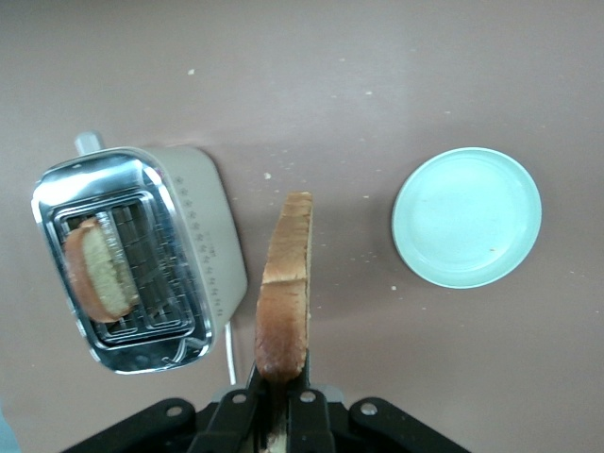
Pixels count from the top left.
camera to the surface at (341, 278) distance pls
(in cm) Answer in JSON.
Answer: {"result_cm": 55.9}
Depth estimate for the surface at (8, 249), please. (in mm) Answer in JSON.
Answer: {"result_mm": 593}
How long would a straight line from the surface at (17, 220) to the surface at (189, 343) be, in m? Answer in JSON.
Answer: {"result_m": 0.402}
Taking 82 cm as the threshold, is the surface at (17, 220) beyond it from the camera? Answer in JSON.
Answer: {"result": false}
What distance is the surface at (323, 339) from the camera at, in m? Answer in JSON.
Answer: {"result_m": 0.586}
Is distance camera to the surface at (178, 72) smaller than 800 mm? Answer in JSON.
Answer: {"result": true}
